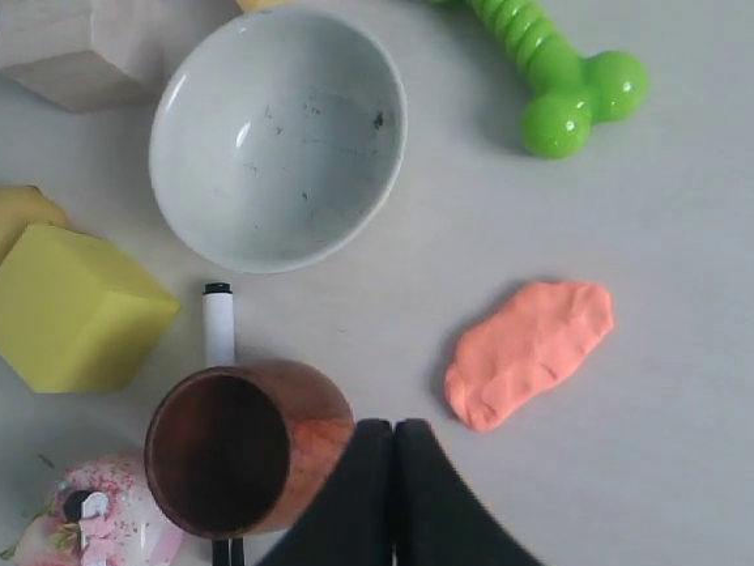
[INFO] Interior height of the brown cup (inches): 2.8
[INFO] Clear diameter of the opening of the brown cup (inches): 2.5
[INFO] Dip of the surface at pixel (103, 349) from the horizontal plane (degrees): 89
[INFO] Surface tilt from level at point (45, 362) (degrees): 7
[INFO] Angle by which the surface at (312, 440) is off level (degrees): 84
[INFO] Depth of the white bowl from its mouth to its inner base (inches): 1.9
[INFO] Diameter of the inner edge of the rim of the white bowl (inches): 4.7
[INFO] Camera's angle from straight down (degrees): 20
